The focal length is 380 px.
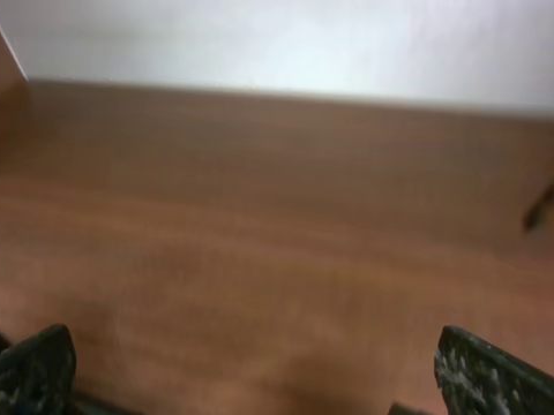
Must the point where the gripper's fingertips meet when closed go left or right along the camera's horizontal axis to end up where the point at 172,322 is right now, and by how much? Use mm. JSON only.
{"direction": "left", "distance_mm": 122}

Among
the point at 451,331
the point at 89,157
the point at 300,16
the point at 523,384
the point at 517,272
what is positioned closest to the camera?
the point at 523,384

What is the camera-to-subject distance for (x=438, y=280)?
1.603ft

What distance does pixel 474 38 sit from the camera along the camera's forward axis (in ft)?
2.410

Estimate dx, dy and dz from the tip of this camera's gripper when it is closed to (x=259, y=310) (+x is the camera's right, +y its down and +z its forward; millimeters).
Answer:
(-17, 92, 364)

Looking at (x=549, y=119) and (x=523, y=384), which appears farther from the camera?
(x=549, y=119)

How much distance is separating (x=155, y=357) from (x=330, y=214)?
320 millimetres

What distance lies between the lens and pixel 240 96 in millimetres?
916

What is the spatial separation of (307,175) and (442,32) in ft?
1.309

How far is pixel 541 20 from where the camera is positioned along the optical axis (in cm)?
69.1

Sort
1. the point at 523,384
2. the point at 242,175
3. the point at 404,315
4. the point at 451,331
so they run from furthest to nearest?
the point at 242,175 > the point at 404,315 > the point at 451,331 > the point at 523,384

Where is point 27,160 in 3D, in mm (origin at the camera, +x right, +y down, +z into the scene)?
(-510, -95, 731)

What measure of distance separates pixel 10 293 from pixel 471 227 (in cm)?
65.2

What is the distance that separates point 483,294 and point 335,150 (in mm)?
360

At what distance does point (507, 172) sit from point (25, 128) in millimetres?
999

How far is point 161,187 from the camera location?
652 mm

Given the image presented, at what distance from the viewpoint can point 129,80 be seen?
0.984 m

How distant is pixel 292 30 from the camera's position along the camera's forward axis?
0.804 meters

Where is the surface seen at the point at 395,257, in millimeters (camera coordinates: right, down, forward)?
(160, 68, 518)

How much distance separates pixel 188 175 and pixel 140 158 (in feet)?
0.409

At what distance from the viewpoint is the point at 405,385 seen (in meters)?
0.390

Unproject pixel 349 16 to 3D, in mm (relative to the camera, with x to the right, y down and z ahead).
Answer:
(145, -386, 761)

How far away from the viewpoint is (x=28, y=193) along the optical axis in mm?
648

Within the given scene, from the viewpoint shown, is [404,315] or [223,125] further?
[223,125]

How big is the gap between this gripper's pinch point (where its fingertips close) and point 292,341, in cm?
35.5

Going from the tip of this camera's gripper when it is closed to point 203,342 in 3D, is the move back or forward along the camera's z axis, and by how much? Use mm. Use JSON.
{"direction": "forward", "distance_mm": 334}
